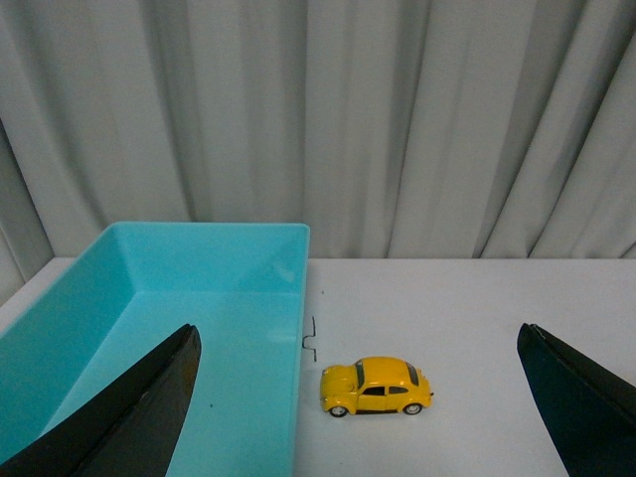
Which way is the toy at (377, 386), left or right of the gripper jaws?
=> Right
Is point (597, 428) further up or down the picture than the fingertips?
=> Down
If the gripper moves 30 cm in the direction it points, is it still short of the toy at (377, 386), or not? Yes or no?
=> No
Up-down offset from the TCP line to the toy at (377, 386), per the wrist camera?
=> Down by 21.9 cm
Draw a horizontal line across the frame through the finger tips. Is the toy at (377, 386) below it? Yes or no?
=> Yes
